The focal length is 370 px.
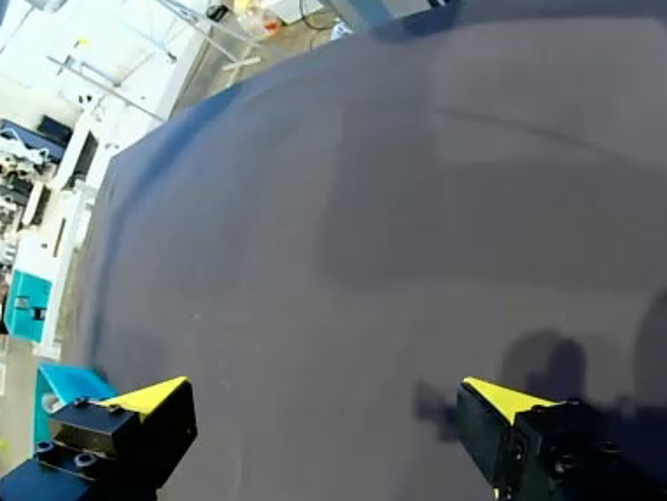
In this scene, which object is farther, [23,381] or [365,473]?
[23,381]

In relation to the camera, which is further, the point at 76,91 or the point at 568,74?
the point at 76,91

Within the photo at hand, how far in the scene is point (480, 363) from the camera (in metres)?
0.284

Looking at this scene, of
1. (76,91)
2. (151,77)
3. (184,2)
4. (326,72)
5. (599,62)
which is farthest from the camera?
(76,91)

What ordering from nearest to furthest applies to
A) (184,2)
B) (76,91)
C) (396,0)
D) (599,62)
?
(599,62) < (396,0) < (184,2) < (76,91)

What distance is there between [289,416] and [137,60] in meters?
4.329

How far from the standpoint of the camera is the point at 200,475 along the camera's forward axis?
1.370 feet

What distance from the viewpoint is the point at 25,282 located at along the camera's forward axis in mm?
1184

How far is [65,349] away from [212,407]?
0.740 m

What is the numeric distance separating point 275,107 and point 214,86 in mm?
2255

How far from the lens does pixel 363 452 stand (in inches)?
12.38

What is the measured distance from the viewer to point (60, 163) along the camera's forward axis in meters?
3.193

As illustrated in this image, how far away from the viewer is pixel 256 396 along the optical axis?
1.332 feet

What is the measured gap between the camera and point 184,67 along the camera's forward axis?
2.821m

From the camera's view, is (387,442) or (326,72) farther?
(326,72)

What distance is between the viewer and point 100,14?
244.3 centimetres

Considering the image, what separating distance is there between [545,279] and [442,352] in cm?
11.0

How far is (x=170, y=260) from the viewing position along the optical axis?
602 mm

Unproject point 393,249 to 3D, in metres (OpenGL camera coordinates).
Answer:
(0.059, 0.001, -0.367)

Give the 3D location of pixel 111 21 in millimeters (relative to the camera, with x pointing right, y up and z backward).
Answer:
(-2122, 2182, -2567)

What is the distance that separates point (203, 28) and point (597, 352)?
3771mm

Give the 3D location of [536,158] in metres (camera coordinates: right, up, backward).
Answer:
(0.193, 0.086, -0.306)

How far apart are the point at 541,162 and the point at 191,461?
56.4 cm
